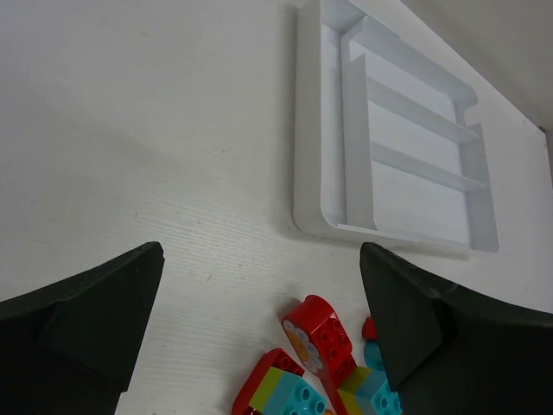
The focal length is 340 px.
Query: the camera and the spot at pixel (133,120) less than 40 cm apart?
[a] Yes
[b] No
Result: a
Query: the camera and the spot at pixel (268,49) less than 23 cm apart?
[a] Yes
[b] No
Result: b
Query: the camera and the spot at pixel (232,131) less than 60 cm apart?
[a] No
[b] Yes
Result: b
